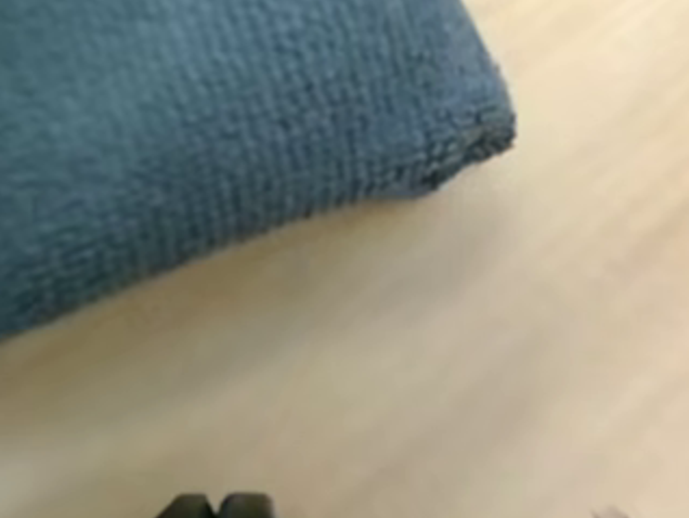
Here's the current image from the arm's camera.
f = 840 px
- Identify the one closer to the camera: the surface at x=111, y=237 or the surface at x=601, y=76.
- the surface at x=111, y=237
- Please determine whether the surface at x=557, y=14 is closer to the camera than the surface at x=614, y=477.
- nope
- Tell me how far into the scene the surface at x=334, y=436 sits, measured from the camera. Answer in centimetres.
- ~13.4 cm
- what depth is the surface at x=358, y=324 at
Answer in centimetres.
- ~14.0 cm
- Please compute the straight-line distance between the surface at x=590, y=228 and the surface at x=601, y=76. Answer in centimetres.
- ~3.2 cm
- Estimate the distance from the camera to the surface at x=590, y=228. Answer in centimetres.
- ~15.6 cm
- Distance between the surface at x=614, y=477 and the surface at x=358, y=324 please
Answer in centimetres.
- ~5.1 cm
- how far the surface at x=334, y=436 from the surface at x=111, y=237
Answer in centimetres.
- ~4.8 cm
